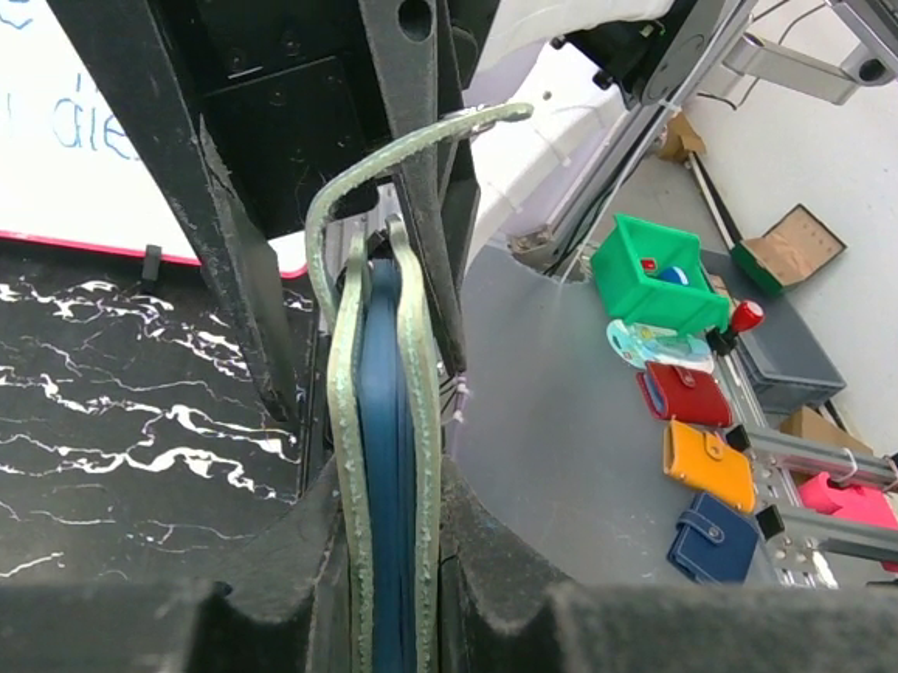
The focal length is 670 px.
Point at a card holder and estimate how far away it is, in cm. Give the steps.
Position in the image: (708, 465)
Edges: (664, 441), (754, 486)
Span in pixels = √((754 - 664)² + (486 - 441)²) = 101 px
Actual span ≈ 11.6 cm
Distance = focal length · actual span / span in pixels = 670 · 11.6 / 101 = 77.0 cm
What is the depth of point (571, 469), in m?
0.678
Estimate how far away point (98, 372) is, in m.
0.539
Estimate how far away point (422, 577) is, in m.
0.087
